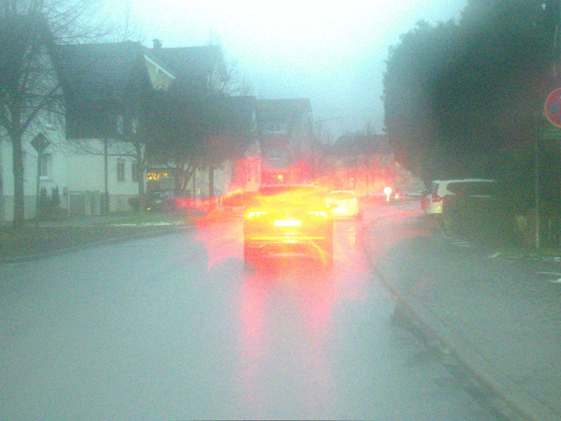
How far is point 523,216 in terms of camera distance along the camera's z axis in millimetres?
28818

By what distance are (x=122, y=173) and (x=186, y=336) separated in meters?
59.9

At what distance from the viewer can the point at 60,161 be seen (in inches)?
2436

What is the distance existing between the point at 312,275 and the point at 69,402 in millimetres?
14607

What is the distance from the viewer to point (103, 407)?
28.0 feet

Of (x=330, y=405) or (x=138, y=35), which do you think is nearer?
(x=330, y=405)

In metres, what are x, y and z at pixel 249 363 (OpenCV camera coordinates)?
(-0.28, 1.36, 10.74)

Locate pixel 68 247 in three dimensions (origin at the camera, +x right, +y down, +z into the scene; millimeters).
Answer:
(-5428, 934, 30710)

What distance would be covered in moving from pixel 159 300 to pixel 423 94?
84.6ft

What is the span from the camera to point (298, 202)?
23115 millimetres

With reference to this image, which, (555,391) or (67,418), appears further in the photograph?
(555,391)

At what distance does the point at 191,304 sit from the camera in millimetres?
16370

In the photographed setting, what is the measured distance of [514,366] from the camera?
1026 centimetres

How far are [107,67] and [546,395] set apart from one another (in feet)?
103

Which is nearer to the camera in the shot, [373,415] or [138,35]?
[373,415]

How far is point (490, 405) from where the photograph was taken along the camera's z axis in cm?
874

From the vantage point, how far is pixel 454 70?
40.3 meters

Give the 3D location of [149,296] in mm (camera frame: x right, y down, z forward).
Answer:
(-1843, 1209, 16906)

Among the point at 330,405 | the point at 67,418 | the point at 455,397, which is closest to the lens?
the point at 67,418

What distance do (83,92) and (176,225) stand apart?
14.2 metres

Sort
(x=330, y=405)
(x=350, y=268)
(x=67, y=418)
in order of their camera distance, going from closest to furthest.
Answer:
1. (x=67, y=418)
2. (x=330, y=405)
3. (x=350, y=268)

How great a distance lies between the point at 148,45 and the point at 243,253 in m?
18.7

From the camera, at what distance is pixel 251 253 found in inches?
910
